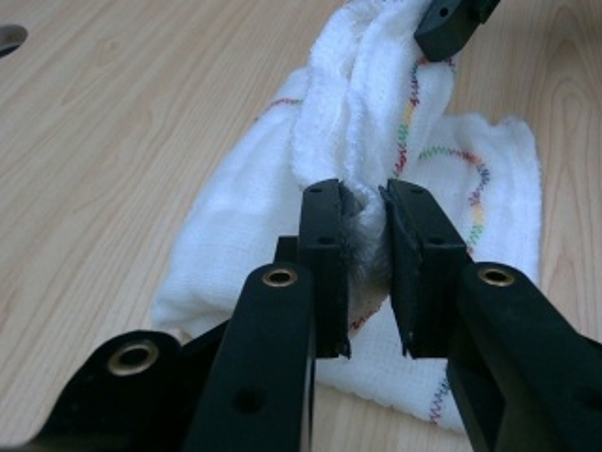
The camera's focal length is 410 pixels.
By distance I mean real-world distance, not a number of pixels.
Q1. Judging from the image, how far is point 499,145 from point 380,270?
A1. 5.2 inches

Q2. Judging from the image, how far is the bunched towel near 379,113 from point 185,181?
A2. 5.2 inches

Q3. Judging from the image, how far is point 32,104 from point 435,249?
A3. 11.5 inches

